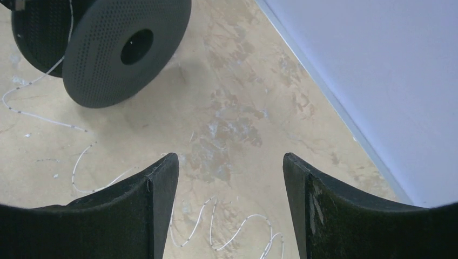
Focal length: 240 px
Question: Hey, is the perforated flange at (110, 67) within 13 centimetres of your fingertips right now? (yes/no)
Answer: no

